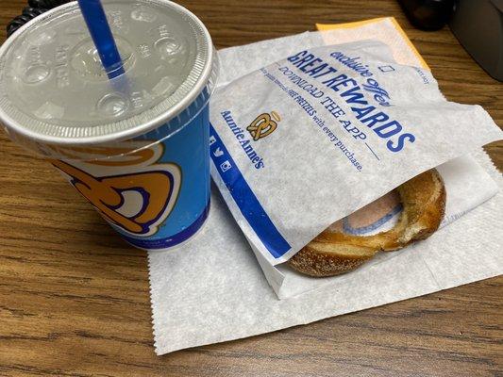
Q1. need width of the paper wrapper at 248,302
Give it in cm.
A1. 21.3 cm

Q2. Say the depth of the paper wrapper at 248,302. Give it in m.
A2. 0.411 m

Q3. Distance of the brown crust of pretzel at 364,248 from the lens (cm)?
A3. 41.0 cm

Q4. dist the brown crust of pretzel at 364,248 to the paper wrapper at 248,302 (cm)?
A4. 7.5 cm

